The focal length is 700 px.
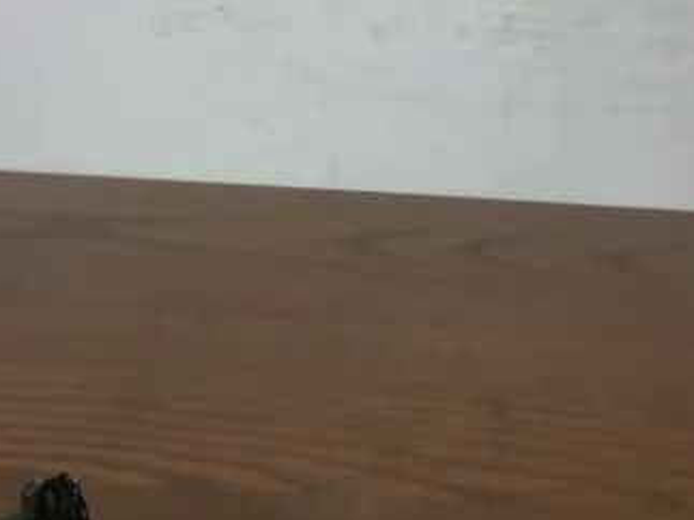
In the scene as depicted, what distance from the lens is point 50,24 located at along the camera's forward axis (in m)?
0.582

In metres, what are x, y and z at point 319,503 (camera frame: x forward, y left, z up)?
(0.311, 0.012, -0.110)

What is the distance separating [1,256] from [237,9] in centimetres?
25.2

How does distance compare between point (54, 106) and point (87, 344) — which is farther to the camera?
point (54, 106)

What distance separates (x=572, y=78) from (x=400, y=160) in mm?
156

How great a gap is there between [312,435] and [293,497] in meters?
0.041

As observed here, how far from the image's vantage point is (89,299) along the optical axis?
0.464 m

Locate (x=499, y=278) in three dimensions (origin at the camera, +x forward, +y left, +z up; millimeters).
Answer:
(490, -109, -13)

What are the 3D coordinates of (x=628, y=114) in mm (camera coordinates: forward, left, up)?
(567, -234, 121)

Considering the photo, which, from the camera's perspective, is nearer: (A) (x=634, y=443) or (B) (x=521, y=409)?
(A) (x=634, y=443)

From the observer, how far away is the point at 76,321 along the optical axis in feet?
1.447

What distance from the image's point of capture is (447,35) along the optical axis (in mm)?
552

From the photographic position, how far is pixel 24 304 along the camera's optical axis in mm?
458

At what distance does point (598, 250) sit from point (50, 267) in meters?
0.399

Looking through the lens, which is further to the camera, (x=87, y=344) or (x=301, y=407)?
(x=87, y=344)

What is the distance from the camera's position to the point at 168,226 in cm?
55.8

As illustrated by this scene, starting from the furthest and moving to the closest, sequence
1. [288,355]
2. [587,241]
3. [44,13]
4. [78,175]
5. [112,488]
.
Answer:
1. [78,175]
2. [44,13]
3. [587,241]
4. [288,355]
5. [112,488]

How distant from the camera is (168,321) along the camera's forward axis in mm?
441

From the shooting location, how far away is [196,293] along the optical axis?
470 mm

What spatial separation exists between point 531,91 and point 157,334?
13.73 inches

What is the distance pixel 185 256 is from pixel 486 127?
265 mm

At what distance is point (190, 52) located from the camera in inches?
22.85

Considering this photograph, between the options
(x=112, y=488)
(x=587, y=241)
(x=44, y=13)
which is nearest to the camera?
(x=112, y=488)
